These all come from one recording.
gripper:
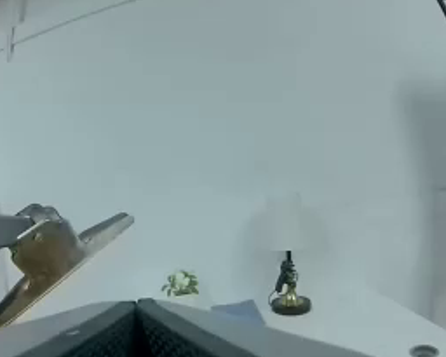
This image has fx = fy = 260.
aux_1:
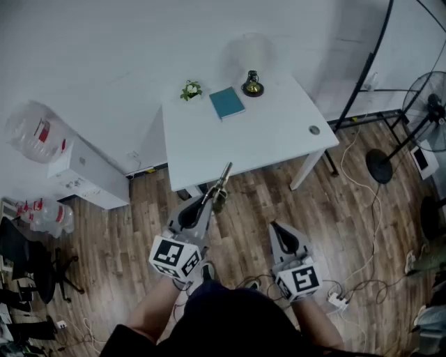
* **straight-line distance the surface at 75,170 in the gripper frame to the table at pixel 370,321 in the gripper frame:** 123.6 cm
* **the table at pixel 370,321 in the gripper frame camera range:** 73.3 cm
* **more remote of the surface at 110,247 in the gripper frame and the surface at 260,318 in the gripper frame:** The surface at 110,247 in the gripper frame
